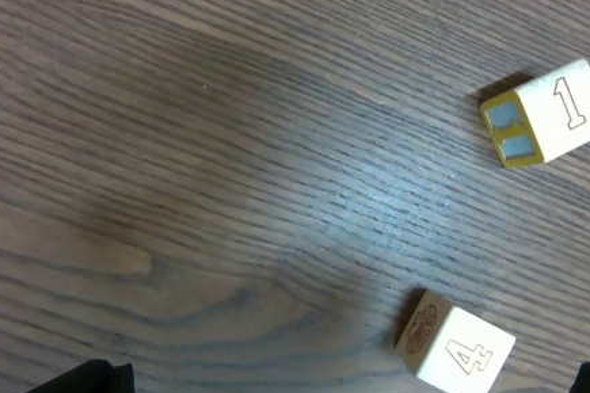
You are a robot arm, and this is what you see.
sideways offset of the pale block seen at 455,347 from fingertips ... 45 millimetres right
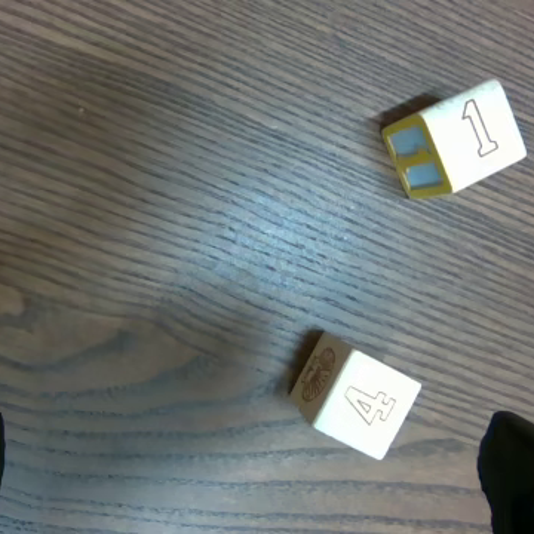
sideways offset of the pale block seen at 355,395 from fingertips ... 45 millimetres right
